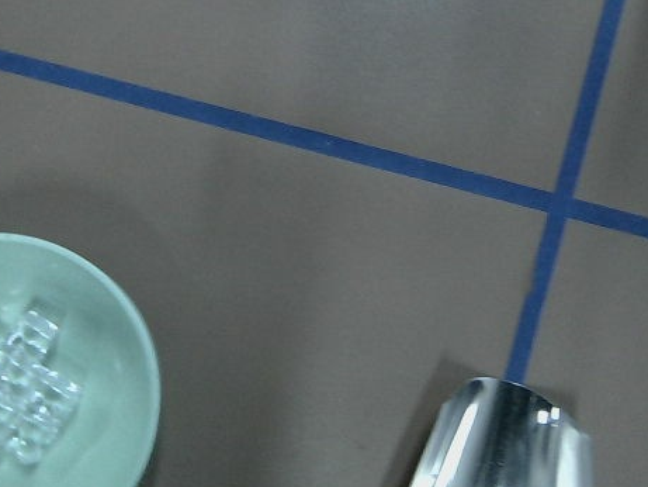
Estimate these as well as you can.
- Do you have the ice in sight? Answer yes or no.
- yes
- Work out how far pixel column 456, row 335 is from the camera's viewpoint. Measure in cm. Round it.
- 32 cm
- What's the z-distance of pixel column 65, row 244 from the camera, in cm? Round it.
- 32 cm
